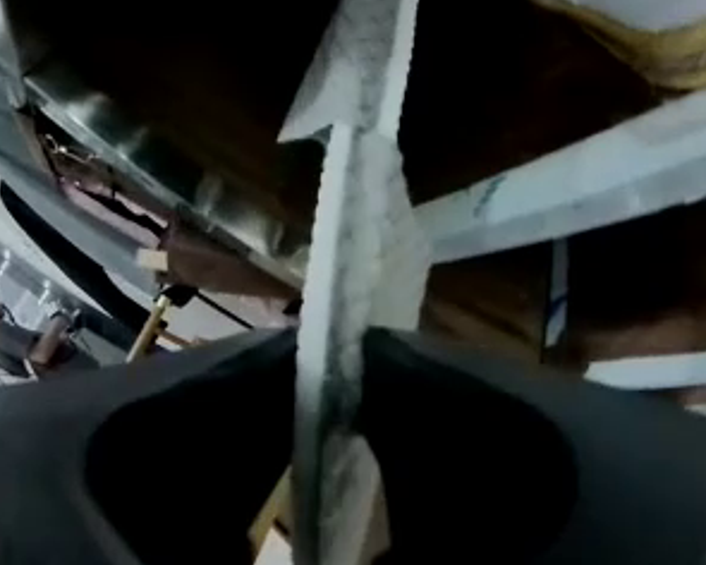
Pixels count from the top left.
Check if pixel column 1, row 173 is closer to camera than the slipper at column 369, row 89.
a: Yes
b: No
b: No
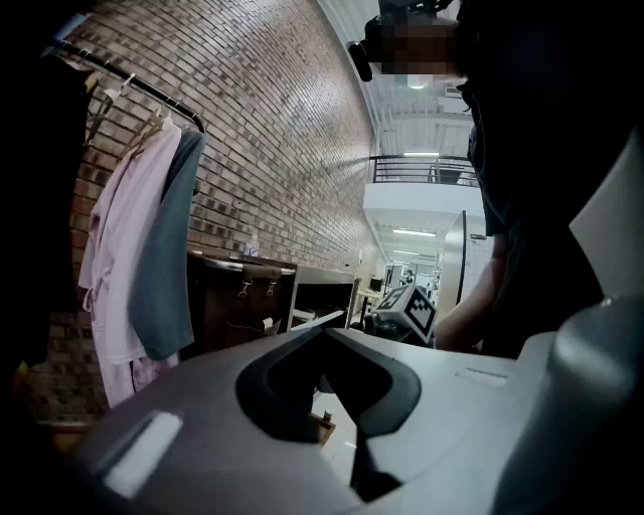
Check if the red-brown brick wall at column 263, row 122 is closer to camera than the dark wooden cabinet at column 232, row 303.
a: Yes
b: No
b: No
